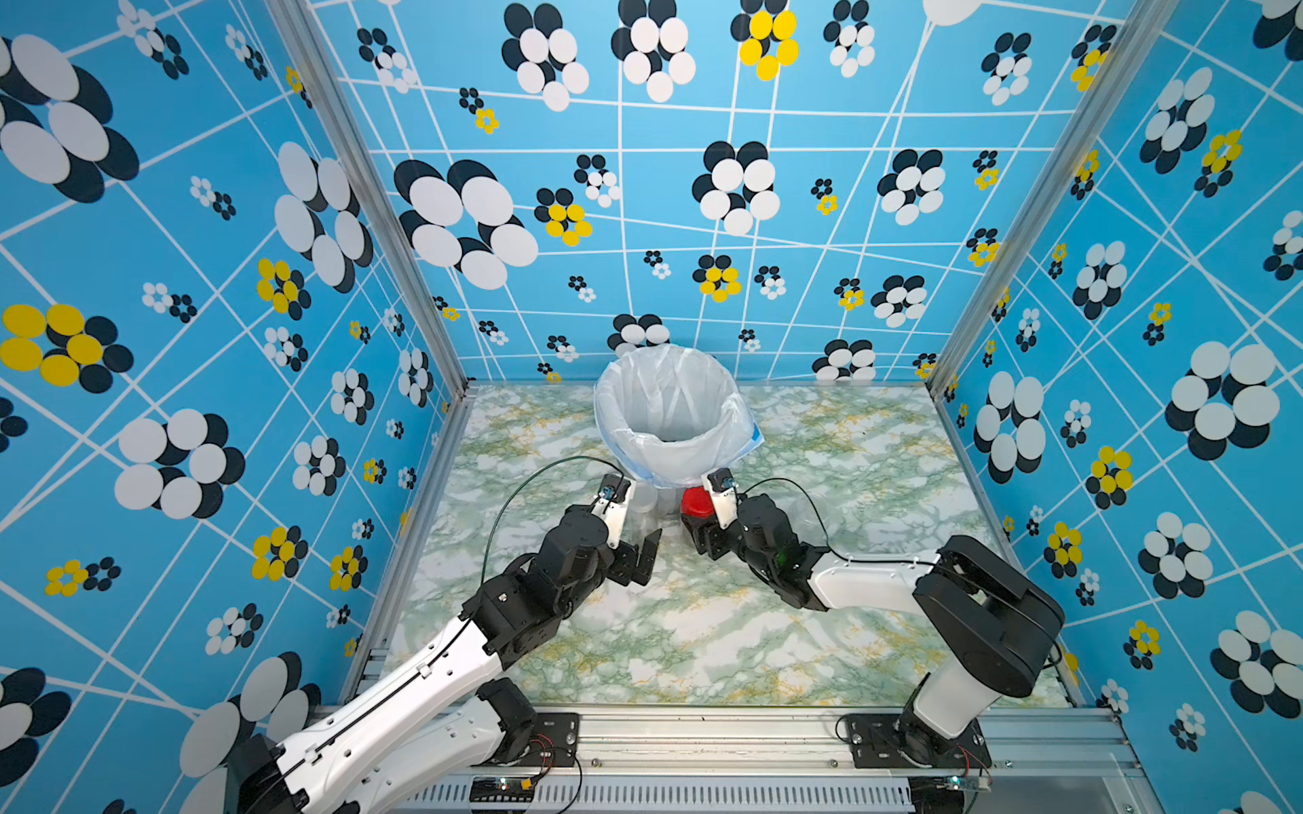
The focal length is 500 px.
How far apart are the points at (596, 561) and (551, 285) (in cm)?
70.0
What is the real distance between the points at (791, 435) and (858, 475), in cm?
16.8
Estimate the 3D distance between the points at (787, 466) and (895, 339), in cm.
40.9
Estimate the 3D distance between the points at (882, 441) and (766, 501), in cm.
53.3
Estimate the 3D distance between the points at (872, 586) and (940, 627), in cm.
9.2
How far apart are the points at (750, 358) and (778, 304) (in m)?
0.165
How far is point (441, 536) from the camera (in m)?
0.976
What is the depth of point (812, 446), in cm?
111.7
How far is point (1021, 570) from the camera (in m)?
0.972
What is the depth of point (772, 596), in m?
0.898
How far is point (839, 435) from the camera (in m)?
1.134
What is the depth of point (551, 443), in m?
1.122
